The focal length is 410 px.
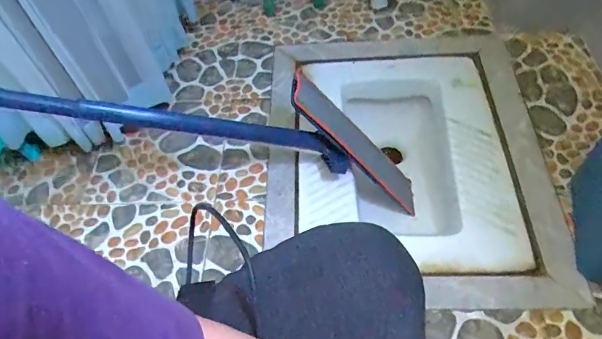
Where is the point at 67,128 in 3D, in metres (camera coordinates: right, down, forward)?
(-0.508, -0.089, 0.897)

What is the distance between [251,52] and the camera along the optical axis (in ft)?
3.885

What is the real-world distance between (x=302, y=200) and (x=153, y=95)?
1.692ft

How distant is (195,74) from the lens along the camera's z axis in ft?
3.706

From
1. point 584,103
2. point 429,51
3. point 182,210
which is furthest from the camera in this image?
point 429,51

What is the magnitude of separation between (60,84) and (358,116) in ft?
2.469

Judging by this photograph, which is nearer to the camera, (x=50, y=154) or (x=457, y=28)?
(x=50, y=154)

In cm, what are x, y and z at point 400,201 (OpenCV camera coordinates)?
(24.1, 7.9, 100.2)

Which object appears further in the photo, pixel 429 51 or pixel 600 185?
pixel 429 51

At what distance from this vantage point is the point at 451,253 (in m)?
0.936

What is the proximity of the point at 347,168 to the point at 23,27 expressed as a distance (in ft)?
2.174

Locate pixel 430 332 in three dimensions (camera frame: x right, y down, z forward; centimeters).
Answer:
(22.2, 28.1, 71.1)

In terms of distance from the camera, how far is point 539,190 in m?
0.890

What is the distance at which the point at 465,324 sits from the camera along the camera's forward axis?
2.354 feet

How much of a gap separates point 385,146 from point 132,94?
72.6cm

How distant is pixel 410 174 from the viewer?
3.886ft

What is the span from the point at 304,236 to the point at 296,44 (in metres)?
0.907

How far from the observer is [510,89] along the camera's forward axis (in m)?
1.074

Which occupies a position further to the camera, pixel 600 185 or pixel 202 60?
pixel 202 60

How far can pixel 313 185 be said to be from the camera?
91.9 cm

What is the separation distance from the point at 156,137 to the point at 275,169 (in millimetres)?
311

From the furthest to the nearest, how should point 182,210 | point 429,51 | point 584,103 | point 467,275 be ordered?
point 429,51, point 584,103, point 182,210, point 467,275

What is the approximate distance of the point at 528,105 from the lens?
1.034 metres
